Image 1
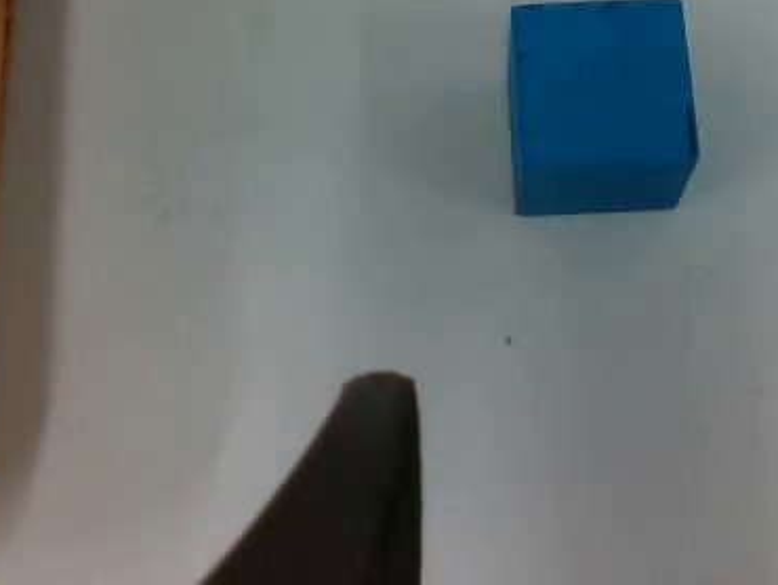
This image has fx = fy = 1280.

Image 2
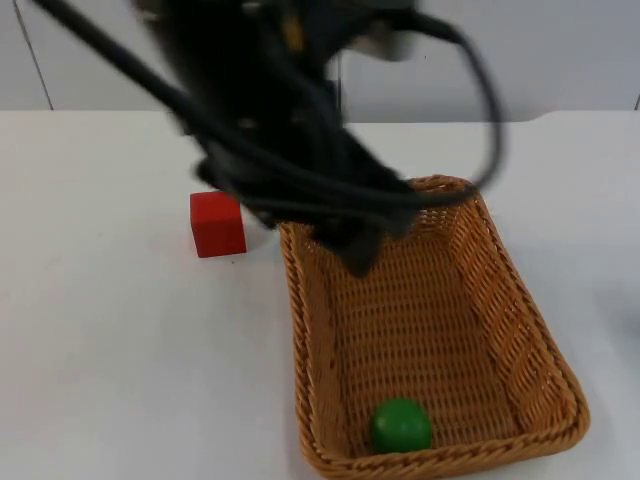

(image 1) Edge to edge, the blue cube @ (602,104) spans 5.1 centimeters.
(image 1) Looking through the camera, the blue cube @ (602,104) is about 35.0 centimeters away.
